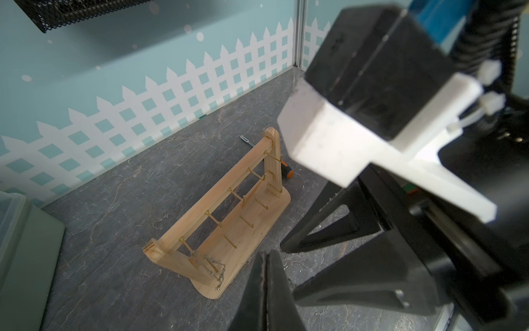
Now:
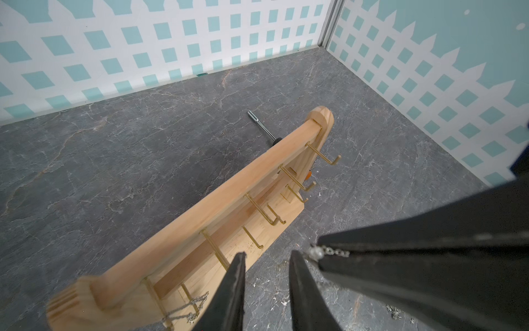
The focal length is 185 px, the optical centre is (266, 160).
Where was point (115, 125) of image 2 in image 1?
[147, 170]
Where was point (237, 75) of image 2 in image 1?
[229, 110]
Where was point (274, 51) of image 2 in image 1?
[256, 82]
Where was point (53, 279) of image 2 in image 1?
[127, 278]
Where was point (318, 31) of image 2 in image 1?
[290, 54]
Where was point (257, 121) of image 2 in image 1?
[248, 142]
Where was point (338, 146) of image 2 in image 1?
hidden
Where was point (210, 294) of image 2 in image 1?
[228, 269]
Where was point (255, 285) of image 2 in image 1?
hidden
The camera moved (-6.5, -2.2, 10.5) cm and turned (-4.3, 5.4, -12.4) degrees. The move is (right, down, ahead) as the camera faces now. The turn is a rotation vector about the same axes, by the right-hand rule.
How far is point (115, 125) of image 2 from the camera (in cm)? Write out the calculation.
Match in image 1: (147, 170)
Lens distortion: small
Without the rotation = (147, 170) rotated by (4.3, -5.4, 12.4) degrees = (122, 127)
Disparity in x = 122 - 115 = 7 px, too small to triangulate
Estimated depth ≈ 36.6 cm
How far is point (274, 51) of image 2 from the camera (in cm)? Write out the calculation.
Match in image 1: (256, 82)
Lens distortion: small, but non-square pixels can throw off triangulation
Estimated depth ≈ 62.7 cm
